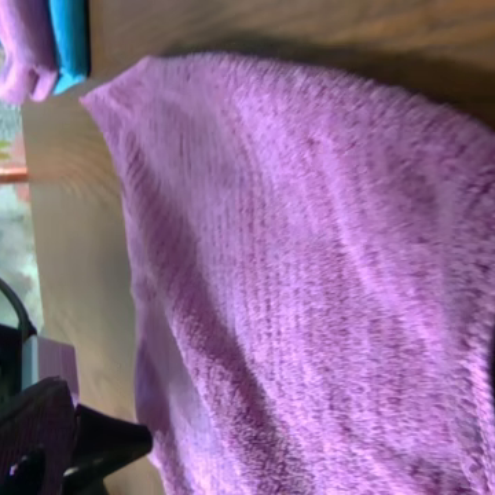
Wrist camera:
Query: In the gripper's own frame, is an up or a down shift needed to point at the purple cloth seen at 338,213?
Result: up
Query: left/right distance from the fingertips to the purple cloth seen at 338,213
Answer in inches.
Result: right by 0.7 in
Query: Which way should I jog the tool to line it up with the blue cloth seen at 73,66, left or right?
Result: left
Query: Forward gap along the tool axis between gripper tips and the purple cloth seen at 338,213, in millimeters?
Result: about 51 mm
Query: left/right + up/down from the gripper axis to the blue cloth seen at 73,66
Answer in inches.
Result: left by 6.8 in, up by 2.1 in
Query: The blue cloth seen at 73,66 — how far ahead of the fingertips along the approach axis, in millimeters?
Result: about 330 mm
